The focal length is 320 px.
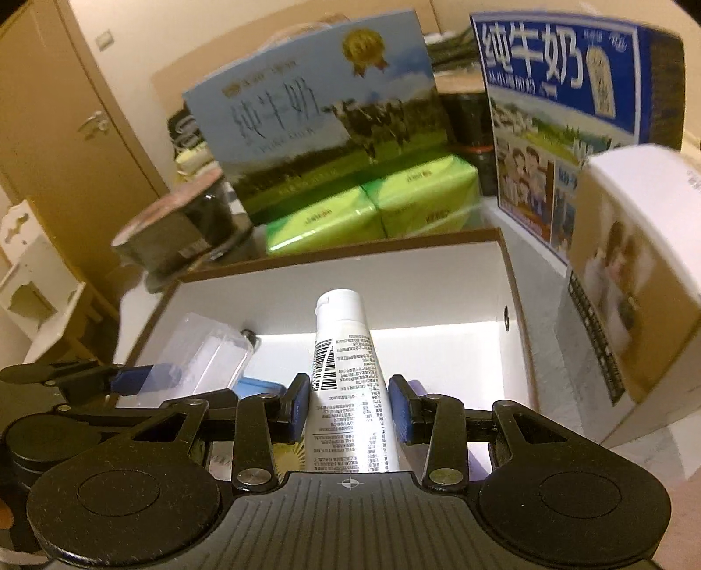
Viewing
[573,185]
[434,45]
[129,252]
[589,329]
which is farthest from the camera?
[434,45]

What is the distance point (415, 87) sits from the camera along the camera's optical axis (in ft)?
1.02

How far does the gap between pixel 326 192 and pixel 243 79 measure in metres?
0.17

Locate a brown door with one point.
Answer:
(57,145)

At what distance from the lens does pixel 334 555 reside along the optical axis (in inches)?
1.54

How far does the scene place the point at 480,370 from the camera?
0.28m

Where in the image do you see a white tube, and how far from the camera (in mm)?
(346, 377), 129 mm

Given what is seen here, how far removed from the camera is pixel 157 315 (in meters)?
0.31

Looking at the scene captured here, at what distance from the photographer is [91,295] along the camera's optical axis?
116.1 cm

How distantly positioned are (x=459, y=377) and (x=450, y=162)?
257mm

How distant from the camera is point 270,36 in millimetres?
1035

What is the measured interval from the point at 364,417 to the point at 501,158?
15.07 inches

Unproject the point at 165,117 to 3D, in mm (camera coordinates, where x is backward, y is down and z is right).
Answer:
(-1166, -866, -848)

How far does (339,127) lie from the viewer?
0.33m

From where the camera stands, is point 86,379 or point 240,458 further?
point 86,379

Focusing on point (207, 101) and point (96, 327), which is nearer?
point (207, 101)

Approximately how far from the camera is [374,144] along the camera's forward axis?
35.4 cm

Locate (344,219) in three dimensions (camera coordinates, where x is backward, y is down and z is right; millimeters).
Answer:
(-354, -93, -4)

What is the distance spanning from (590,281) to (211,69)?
1549mm
